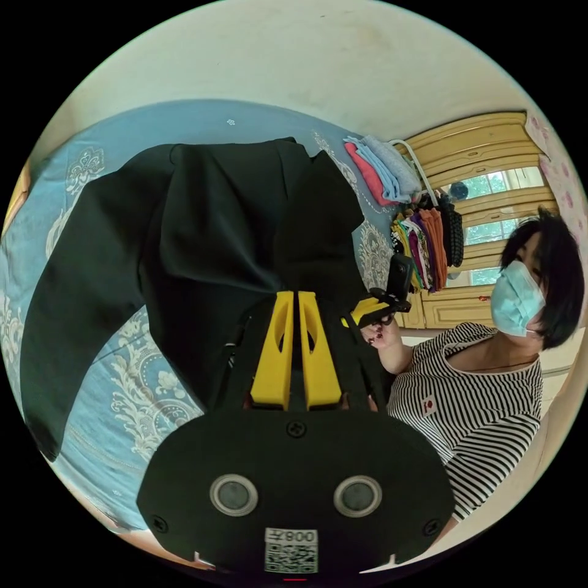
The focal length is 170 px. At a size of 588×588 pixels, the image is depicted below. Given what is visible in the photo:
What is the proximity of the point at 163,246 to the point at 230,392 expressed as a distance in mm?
209

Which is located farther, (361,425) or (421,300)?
(421,300)

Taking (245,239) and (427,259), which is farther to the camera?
(427,259)

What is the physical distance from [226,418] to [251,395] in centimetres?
1.6

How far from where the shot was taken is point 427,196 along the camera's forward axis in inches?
32.86

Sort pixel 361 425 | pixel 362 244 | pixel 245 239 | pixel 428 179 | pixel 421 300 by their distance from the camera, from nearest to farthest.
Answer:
1. pixel 361 425
2. pixel 245 239
3. pixel 362 244
4. pixel 428 179
5. pixel 421 300

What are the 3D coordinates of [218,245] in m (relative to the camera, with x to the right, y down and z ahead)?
(-0.111, -0.078, 0.222)

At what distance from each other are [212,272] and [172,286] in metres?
0.06

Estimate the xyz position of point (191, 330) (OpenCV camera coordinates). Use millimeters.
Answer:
(-142, 40, 204)

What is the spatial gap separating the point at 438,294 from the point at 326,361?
1.59m

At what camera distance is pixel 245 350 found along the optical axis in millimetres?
78

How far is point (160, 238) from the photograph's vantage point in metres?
0.17

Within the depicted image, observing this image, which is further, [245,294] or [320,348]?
[245,294]

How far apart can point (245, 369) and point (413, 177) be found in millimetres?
803

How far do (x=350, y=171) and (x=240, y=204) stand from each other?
1.676ft

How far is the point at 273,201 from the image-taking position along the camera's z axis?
0.27 m

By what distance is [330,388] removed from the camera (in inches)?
2.52

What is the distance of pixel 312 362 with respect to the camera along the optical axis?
74mm

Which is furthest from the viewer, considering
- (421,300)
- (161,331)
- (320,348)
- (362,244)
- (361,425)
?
(421,300)

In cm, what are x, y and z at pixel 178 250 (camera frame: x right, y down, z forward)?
(-15.2, -6.5, 18.4)

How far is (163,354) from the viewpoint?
0.560 ft

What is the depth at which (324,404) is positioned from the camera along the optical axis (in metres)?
0.06

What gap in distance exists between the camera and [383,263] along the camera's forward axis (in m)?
0.56
